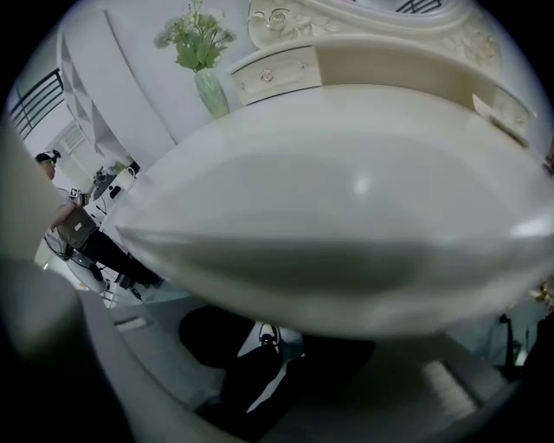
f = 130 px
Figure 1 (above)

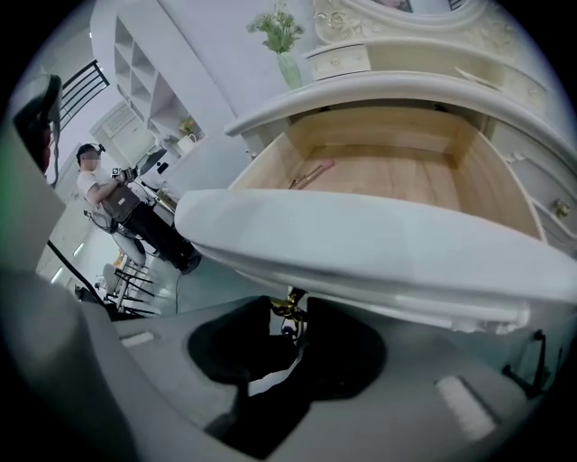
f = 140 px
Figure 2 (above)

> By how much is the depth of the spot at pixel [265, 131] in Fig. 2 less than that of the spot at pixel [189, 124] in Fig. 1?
18.8cm
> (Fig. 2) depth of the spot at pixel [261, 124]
22.9cm
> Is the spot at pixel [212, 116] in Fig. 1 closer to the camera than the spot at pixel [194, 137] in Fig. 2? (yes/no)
yes
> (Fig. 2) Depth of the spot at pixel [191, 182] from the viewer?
66.2cm
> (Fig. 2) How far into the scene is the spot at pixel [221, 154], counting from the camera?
75.6cm
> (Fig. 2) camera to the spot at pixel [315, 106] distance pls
15.1cm
